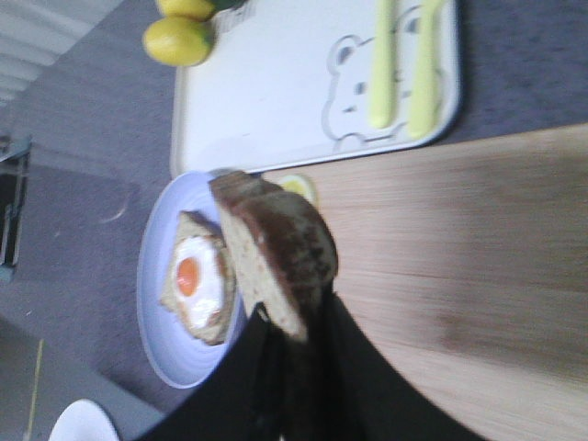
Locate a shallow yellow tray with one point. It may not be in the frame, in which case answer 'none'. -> none
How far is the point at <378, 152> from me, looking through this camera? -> 0.335 meters
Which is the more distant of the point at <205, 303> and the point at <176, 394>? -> the point at <176, 394>
